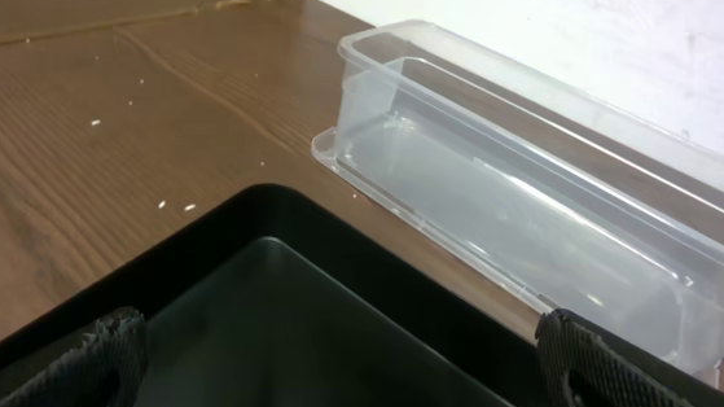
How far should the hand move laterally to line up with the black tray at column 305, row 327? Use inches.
Close to 0.8 inches left.
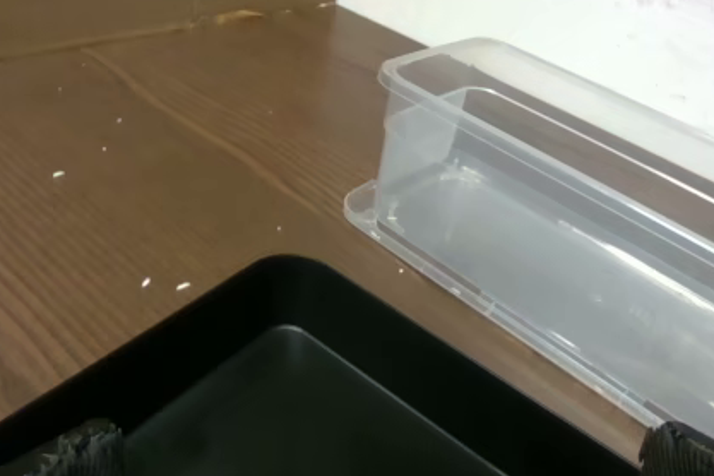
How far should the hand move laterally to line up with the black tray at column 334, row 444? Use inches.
Close to 0.8 inches left.
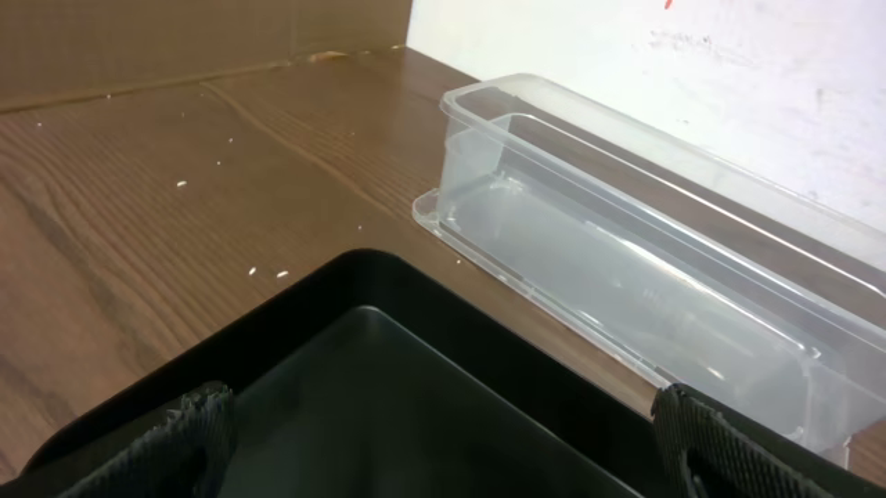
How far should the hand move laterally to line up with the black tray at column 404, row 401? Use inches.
Close to 0.8 inches left.
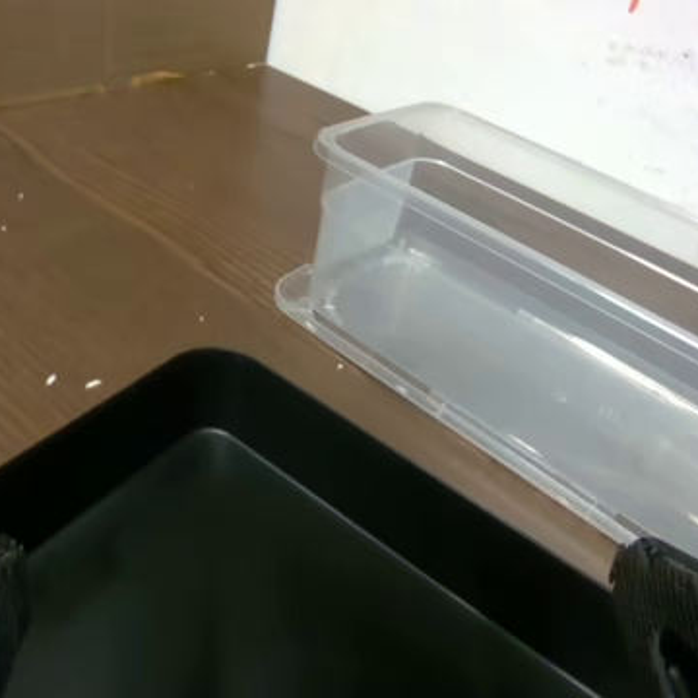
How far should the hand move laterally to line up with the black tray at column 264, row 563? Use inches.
Close to 0.8 inches left.
